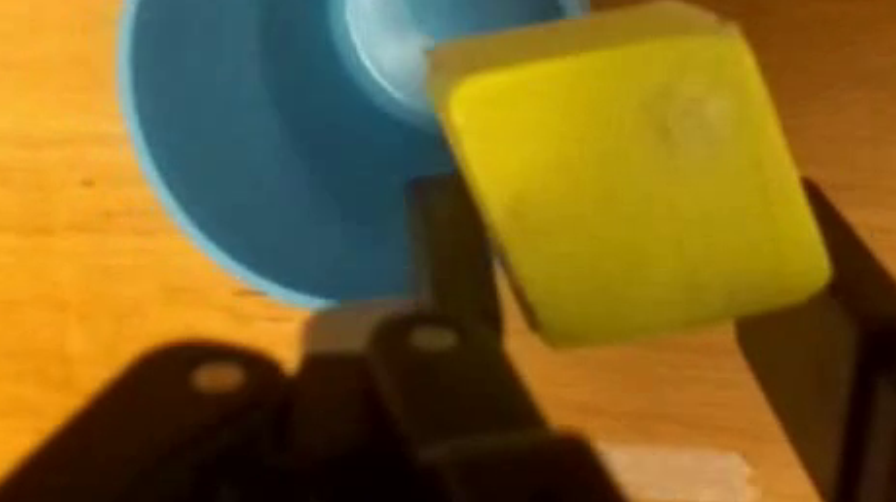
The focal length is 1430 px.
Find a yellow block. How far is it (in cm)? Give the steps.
Location: (610, 123)
Edges: (487, 222), (776, 116)
Apparent span = √((776 - 487)² + (222 - 116)²) = 308 px
True span ≈ 3.1 cm
Depth = focal length × true span / apparent span = 1430 × 3.1 / 308 = 14.4 cm
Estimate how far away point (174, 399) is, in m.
0.114
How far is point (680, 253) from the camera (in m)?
0.144
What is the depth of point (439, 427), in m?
0.111
